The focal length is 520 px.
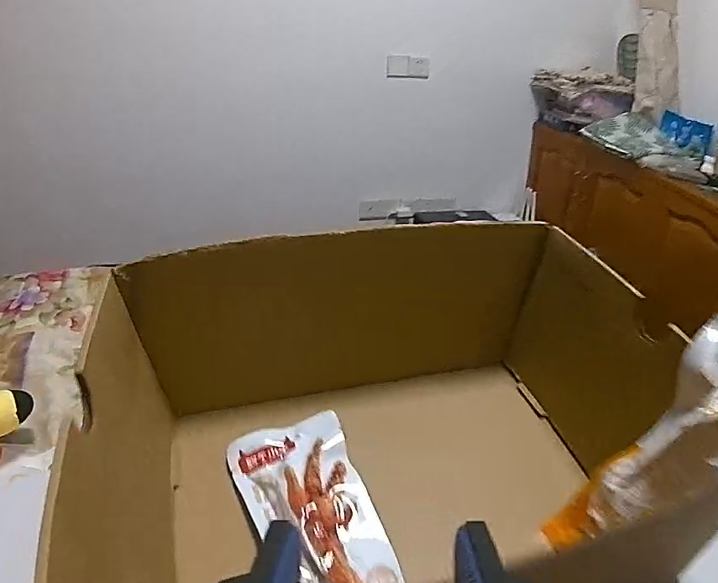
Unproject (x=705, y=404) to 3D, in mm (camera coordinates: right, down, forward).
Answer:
(168, 46, 205)

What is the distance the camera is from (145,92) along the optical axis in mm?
1673

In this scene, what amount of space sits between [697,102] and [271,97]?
5.340ft

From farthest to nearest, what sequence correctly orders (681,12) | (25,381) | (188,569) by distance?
(681,12) → (25,381) → (188,569)

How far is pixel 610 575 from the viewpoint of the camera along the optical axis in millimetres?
169

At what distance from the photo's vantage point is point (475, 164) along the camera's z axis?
7.124ft

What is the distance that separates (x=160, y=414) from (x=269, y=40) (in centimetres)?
173.0

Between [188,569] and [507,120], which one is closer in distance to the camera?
[188,569]

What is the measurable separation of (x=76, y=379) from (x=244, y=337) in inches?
5.64

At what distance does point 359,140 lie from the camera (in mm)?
1999

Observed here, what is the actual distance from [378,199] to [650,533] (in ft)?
6.698

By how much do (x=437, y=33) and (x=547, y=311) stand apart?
1829 mm

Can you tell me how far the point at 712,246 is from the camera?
1261 millimetres

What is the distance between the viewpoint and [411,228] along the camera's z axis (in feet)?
1.109

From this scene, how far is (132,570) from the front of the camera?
18.9 cm

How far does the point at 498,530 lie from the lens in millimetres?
273

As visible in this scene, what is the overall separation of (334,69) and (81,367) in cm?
184.7

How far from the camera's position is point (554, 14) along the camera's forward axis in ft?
6.207

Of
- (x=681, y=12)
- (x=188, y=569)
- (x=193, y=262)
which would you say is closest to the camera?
(x=188, y=569)

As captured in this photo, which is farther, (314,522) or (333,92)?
(333,92)

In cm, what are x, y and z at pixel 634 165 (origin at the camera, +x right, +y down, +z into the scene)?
(92.3, -47.8, 156.4)

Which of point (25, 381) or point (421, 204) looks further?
point (421, 204)

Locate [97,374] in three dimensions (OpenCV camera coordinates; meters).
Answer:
(-0.127, 0.035, 0.225)
